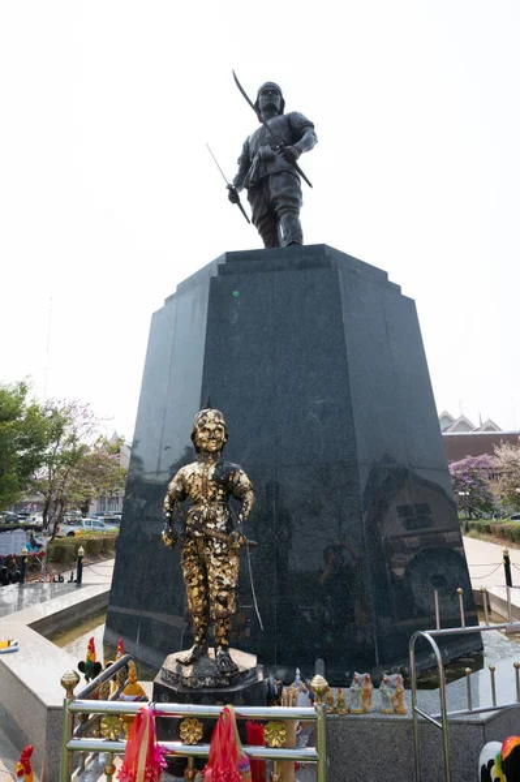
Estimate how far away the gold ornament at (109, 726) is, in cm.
319.7
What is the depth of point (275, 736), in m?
2.859
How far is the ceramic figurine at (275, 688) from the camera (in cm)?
436.7
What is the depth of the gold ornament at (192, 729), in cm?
330.7
